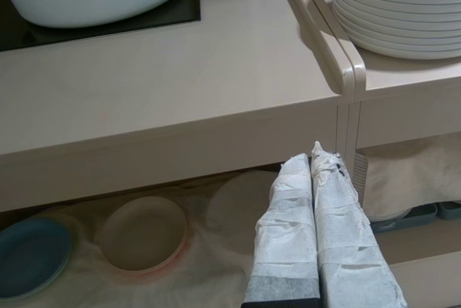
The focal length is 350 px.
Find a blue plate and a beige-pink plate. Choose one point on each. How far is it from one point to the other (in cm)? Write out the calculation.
Blue plate: pixel (21, 259), depth ≈ 77.8 cm
Beige-pink plate: pixel (142, 234), depth ≈ 80.1 cm
Gap across the image ≈ 27.3 cm
Depth gap = 80.1 − 77.8 = 2.3 cm
Straight-line distance = √(gap across the image² + depth gap²) = √(27.3² + 2.3²) = 27.4 cm
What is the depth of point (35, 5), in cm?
56.5
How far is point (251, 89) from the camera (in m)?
0.43
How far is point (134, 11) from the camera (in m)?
0.59
